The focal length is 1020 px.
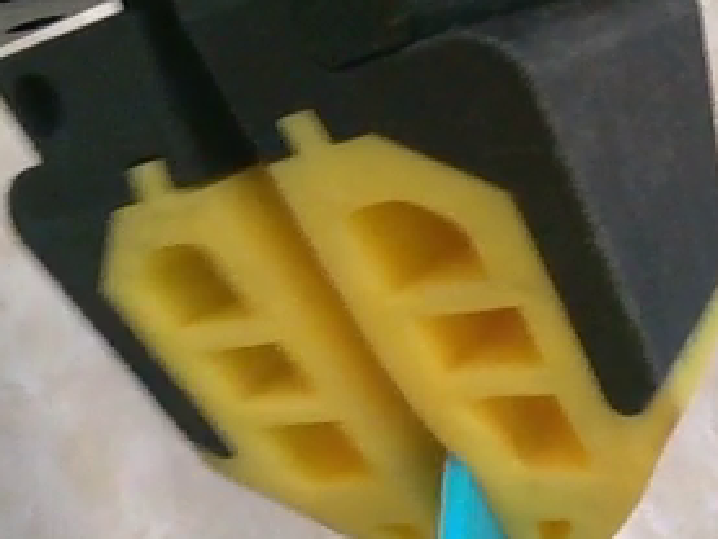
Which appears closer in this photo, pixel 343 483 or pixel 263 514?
pixel 343 483

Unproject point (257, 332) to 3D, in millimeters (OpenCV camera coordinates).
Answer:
(-10, 6, 101)

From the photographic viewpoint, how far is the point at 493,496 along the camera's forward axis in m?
0.102

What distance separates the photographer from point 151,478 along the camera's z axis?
0.984ft

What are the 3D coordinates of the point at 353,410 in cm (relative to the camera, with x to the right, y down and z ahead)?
(0.0, 1.4, 10.3)

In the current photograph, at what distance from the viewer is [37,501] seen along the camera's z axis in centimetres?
28.4

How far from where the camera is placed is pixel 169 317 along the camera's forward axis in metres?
0.103

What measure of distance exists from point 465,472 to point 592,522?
0.014 meters

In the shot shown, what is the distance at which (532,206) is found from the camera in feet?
0.256

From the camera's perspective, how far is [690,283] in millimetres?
97

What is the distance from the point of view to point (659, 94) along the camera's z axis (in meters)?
0.097

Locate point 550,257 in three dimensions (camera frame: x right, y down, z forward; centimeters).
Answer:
(1.5, -0.1, 8.1)

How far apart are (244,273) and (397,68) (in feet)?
0.096

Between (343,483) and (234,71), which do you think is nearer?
(234,71)

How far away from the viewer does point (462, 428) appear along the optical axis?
9.8cm

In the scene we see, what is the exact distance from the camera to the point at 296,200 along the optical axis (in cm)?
8.7

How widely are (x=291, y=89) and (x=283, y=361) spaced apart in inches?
1.46

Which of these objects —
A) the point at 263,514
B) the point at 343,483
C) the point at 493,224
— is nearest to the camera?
the point at 493,224

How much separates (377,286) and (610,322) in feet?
0.067

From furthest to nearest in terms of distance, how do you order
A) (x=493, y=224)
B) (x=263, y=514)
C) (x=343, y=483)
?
(x=263, y=514) > (x=343, y=483) > (x=493, y=224)

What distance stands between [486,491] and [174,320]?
0.035 m

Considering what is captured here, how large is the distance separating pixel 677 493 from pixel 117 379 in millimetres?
206
